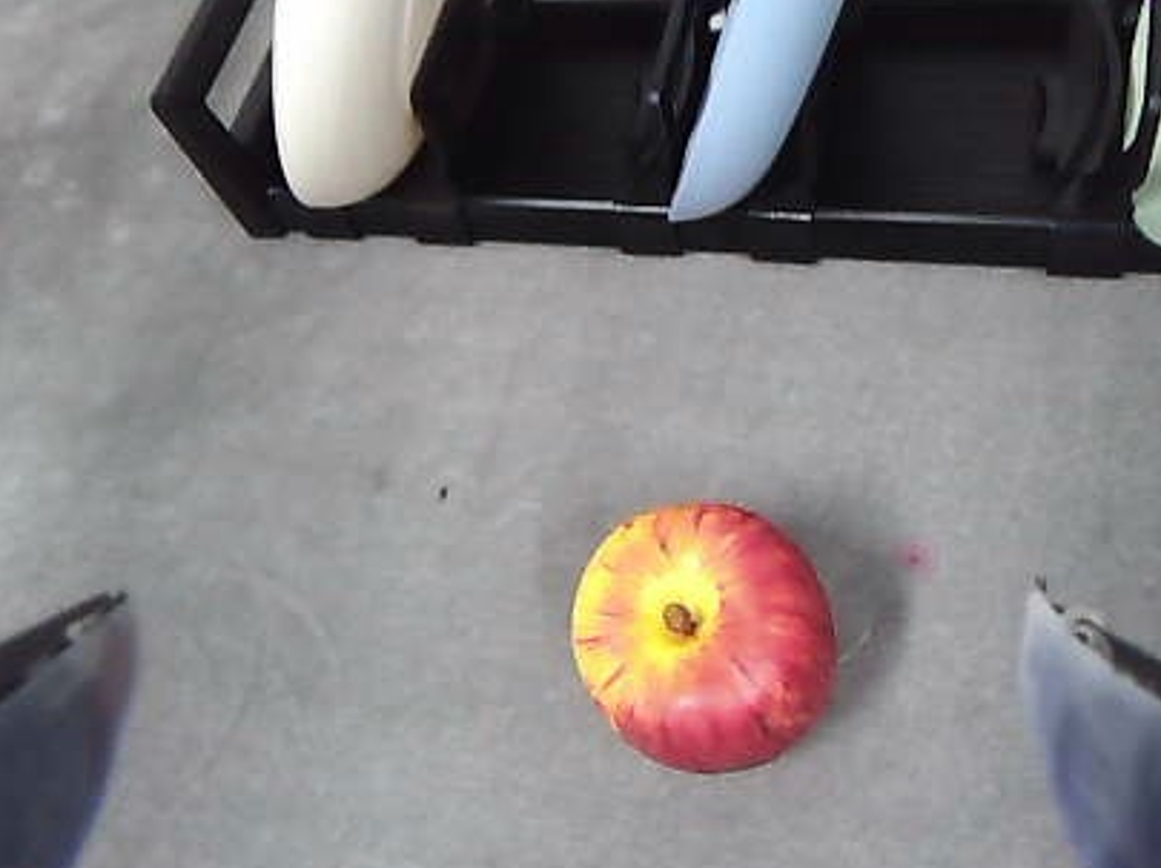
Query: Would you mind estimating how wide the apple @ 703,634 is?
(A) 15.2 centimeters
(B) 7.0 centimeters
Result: (B) 7.0 centimeters
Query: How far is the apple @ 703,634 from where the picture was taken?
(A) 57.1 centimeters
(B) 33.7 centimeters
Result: (B) 33.7 centimeters
